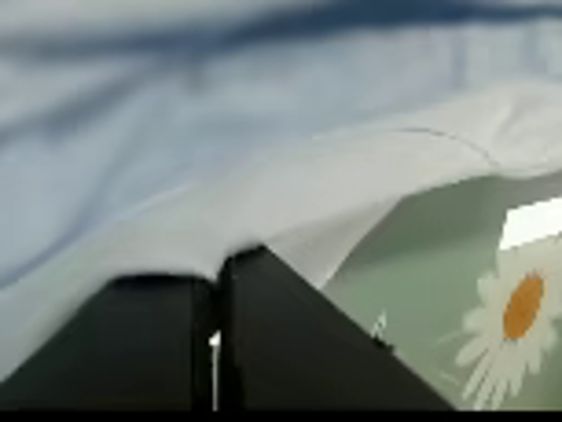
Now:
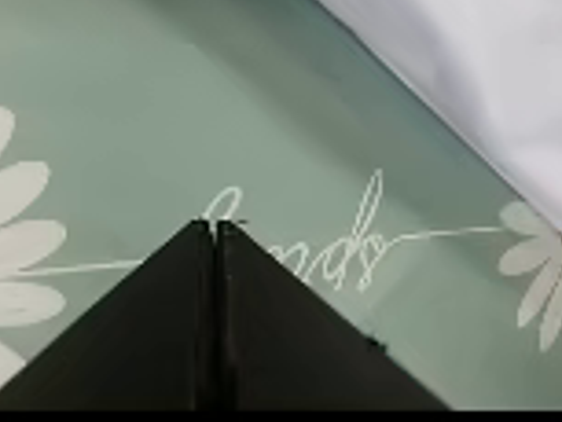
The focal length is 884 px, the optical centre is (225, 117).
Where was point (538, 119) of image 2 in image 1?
[503, 247]
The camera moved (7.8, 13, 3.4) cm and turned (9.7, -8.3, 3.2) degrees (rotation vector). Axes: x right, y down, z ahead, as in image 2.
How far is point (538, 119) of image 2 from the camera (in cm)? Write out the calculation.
In image 1: (503, 247)
Lens distortion: small
Without the rotation = (503, 247) rotated by (-9.7, 8.3, -3.2) degrees = (679, 397)
Parallax in y = 397 − 119 = 278 px
Pixels from centre = 397 − 117 = 280 px
Depth = (focal length × move down − pixels from centre × move ahead) ÷ parallax = (884 × 13 − 280 × 3.4) ÷ 278 = (11492 − 952) ÷ 278 = 10540 ÷ 278 = 37.9 cm
